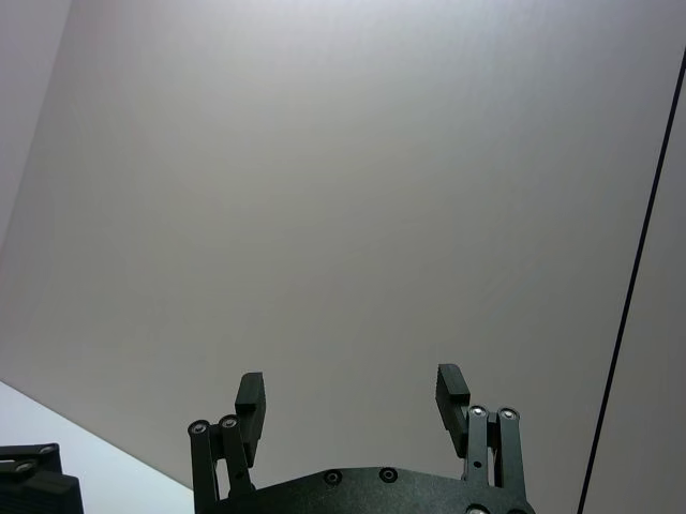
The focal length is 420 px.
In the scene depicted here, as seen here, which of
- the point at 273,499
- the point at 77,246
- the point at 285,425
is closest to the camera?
the point at 273,499

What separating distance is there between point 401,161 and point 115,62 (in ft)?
1.76

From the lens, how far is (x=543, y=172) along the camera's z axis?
0.45m

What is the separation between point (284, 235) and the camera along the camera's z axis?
552 mm

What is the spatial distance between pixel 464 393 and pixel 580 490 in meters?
0.36

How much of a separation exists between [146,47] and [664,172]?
73.3cm

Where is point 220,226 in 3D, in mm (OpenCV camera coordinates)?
(-168, -43, 589)

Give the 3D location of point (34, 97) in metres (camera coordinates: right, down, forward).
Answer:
(-0.533, -0.278, 0.729)

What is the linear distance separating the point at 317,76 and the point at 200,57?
20.6 centimetres

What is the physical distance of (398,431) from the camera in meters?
0.47

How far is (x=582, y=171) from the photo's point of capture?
0.44 m

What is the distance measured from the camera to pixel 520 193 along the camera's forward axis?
0.45m

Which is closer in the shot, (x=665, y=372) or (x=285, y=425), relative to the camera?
(x=665, y=372)

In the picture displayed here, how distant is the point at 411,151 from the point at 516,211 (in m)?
0.14

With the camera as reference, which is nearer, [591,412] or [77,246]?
[591,412]

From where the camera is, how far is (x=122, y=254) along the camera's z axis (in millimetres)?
648

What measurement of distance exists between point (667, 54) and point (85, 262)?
0.81 metres

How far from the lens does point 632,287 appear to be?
1.323 ft

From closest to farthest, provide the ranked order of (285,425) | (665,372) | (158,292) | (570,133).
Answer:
(665,372) → (570,133) → (285,425) → (158,292)

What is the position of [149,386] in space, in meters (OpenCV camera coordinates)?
(-0.274, 0.184, 0.600)

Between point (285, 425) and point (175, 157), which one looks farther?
point (175, 157)

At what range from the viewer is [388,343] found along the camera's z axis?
48.5cm

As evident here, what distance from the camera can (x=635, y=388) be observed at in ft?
1.27
